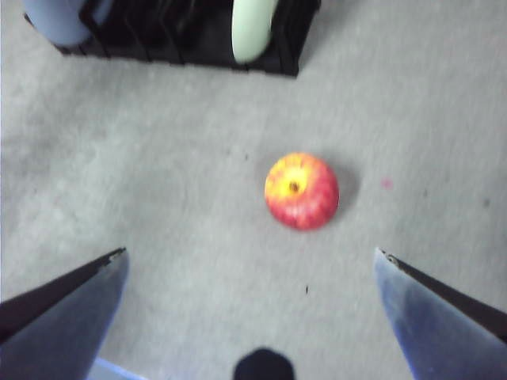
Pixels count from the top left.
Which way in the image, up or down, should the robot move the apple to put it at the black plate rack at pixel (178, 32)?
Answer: up
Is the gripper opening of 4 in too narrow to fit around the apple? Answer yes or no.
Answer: no
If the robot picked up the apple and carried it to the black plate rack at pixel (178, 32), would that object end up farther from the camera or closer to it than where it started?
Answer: farther
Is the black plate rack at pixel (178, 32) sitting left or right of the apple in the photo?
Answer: left
